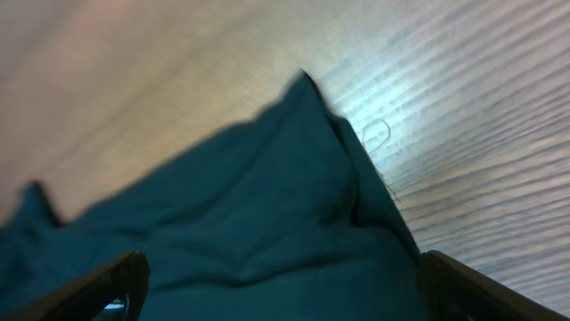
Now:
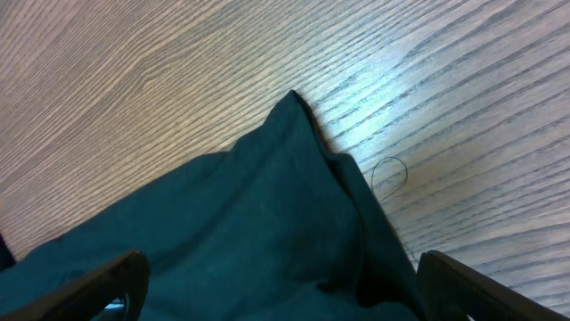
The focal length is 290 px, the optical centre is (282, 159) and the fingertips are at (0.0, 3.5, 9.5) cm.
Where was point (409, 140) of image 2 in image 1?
[390, 105]
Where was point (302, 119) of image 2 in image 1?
[310, 92]
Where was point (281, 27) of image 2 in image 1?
[292, 22]
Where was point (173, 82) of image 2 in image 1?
[206, 68]
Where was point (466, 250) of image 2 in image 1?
[433, 188]
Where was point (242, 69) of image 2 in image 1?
[262, 56]
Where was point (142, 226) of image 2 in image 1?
[175, 185]
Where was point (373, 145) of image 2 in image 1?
[363, 110]
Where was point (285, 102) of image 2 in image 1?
[295, 80]
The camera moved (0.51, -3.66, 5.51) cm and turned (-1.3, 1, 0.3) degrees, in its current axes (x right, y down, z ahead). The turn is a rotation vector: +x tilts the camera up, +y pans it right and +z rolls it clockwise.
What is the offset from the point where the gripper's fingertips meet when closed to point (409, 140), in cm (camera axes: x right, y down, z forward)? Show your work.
In image 1: (390, 105)
Lens distortion: small
Without the rotation = (390, 105) rotated by (1.3, -1, -0.3) degrees = (384, 98)
Parallax in y = 98 − 140 = -42 px
Pixels from centre = 98 − 159 = -61 px
Depth = (focal length × move down − pixels from centre × move ahead) ÷ parallax = (290 × (-3.66) − (-61) × 5.51) ÷ (-42) = (-1061.4 − (-336.11)) ÷ (-42) = -725.29 ÷ (-42) = 17.3 cm
Right of the camera = (x − centre x) × depth ÷ focal length = (409 − 282) × 17.3 ÷ 290 = 7.6 cm
Down from the camera = (y − centre y) × depth ÷ focal length = (140 − 159) × 17.3 ÷ 290 = -1.1 cm
Offset = (right, down, depth) − fingertips = (7.6, -1.1, 17.3) − (0.0, 3.5, 9.5) = (7.6, -4.6, 7.8) cm
Would closing now pinch that exact spot? no
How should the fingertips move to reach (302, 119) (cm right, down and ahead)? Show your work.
In image 1: (310, 92)
Lens distortion: small
Without the rotation = (310, 92) rotated by (1.3, -1, -0.3) degrees = (305, 85)
Parallax in y = 85 − 119 = -34 px
Pixels from centre = 85 − 159 = -74 px
Depth = (focal length × move down − pixels from centre × move ahead) ÷ parallax = (290 × (-3.66) − (-74) × 5.51) ÷ (-34) = (-1061.4 − (-407.74)) ÷ (-34) = -653.66 ÷ (-34) = 19.2 cm
Right of the camera = (x − centre x) × depth ÷ focal length = (302 − 282) × 19.2 ÷ 290 = 1.3 cm
Down from the camera = (y − centre y) × depth ÷ focal length = (119 − 159) × 19.2 ÷ 290 = -2.6 cm
Offset = (right, down, depth) − fingertips = (1.3, -2.6, 19.2) − (0.0, 3.5, 9.5) = (1.3, -6.1, 9.7) cm
Would closing now pinch that exact spot? no
